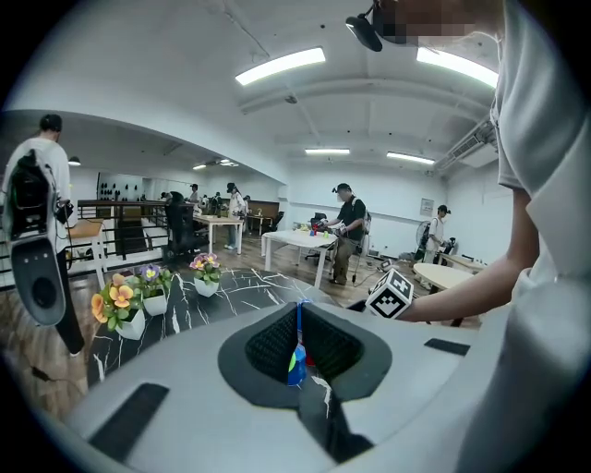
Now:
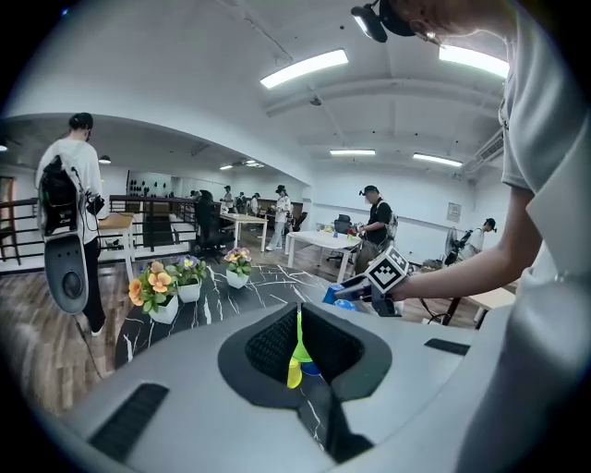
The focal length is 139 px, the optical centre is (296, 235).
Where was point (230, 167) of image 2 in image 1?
[203, 167]
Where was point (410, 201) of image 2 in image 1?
[383, 198]
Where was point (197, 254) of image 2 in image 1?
[169, 260]
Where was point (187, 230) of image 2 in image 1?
[160, 235]
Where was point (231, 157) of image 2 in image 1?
[205, 156]
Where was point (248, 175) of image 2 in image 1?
[223, 174]
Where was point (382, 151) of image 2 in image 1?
[357, 150]
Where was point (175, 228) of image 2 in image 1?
[148, 233]
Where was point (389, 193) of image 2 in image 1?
[362, 190]
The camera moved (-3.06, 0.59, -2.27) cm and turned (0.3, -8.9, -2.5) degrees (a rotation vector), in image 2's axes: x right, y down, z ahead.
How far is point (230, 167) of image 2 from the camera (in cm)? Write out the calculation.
Match in image 1: (203, 167)
Lens distortion: too large to triangulate
Depth ≈ 479.2 cm
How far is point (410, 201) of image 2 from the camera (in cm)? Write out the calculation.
Match in image 1: (383, 198)
Lens distortion: too large to triangulate
Depth ≈ 345.8 cm
